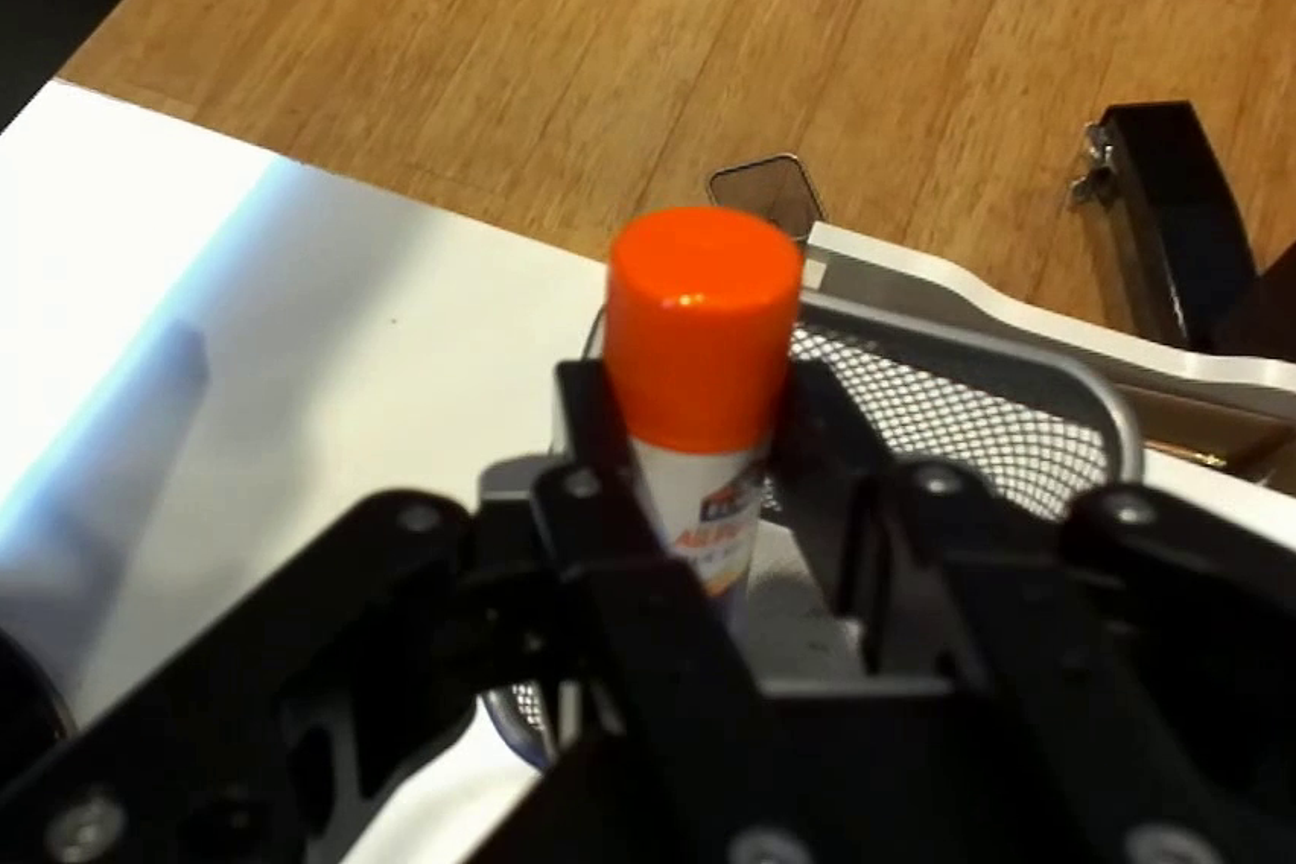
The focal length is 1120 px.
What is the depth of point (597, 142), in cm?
128.4
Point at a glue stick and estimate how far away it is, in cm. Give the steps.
Position in the image: (706, 268)
Edges: (615, 396), (772, 424)
Size in the image = √((772 − 615)² + (424 − 396)²) = 159 px
Actual size ≈ 2.3 cm
Depth = focal length × actual size / size in the image = 1120 × 2.3 / 159 = 16.2 cm
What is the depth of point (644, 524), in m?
0.12
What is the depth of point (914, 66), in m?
1.27
